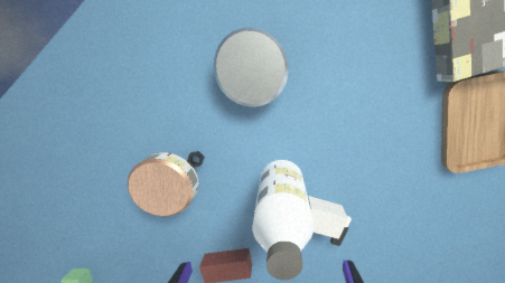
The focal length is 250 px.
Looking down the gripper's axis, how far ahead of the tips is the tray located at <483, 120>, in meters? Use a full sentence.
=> Along the tool axis, the tray located at <483, 120> sits beyond the tool tip by 0.236 meters.
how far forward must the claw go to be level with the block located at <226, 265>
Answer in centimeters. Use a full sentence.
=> Along where the gripper points, the separation between its tips and the block located at <226, 265> is 18.7 centimeters.
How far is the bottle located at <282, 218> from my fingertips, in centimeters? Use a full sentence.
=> The bottle located at <282, 218> sits 9.6 centimeters from the gripper's fingertips.
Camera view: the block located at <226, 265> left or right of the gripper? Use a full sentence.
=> To grasp the block located at <226, 265>, the jaws have to slide left.
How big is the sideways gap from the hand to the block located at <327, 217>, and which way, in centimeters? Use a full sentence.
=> To be in line with the block located at <327, 217>, the fingertips should slide 6.9 centimeters to the right.
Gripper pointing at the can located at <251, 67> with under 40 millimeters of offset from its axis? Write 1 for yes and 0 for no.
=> 0
